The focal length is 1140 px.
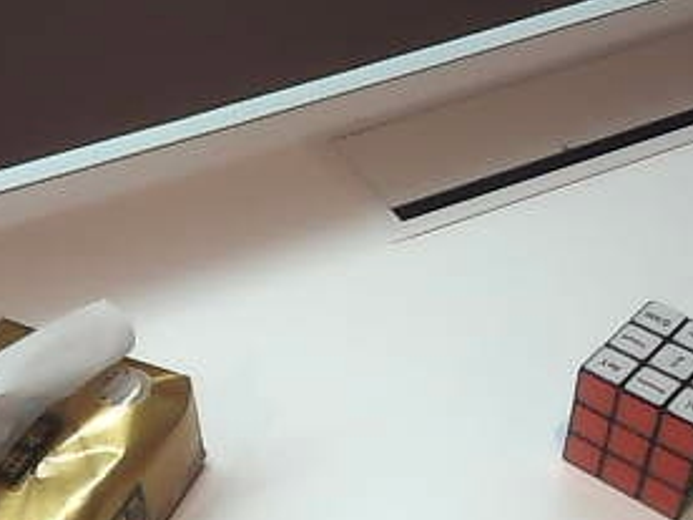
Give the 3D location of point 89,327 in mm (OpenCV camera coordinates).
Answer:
(-104, 27, 458)

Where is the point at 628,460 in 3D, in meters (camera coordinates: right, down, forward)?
(0.120, 0.085, 0.485)

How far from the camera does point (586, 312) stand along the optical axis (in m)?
0.590

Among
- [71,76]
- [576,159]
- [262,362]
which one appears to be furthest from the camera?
[576,159]

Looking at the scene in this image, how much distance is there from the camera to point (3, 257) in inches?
24.83

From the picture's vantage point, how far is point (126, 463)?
441 millimetres

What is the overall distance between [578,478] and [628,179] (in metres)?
0.232

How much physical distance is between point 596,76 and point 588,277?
20.3 cm

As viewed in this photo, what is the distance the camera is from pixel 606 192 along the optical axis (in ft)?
2.198

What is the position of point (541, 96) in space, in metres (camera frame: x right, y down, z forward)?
(0.123, -0.102, 0.751)

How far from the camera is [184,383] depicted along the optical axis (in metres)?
0.475

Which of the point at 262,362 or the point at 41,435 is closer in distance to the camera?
the point at 41,435

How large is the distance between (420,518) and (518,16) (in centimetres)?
40.5

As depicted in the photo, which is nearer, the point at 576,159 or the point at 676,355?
the point at 676,355

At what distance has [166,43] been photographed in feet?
2.165

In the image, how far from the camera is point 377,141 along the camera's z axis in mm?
715

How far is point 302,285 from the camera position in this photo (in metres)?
0.610

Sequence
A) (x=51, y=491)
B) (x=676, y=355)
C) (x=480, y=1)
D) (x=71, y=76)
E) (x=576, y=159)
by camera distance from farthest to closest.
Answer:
(x=480, y=1) → (x=576, y=159) → (x=71, y=76) → (x=676, y=355) → (x=51, y=491)

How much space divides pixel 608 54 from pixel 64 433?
1.612 ft

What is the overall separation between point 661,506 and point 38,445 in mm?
262

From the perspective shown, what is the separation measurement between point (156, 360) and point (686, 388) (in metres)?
0.252

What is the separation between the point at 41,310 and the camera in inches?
23.46

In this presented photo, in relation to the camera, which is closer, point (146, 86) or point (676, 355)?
point (676, 355)
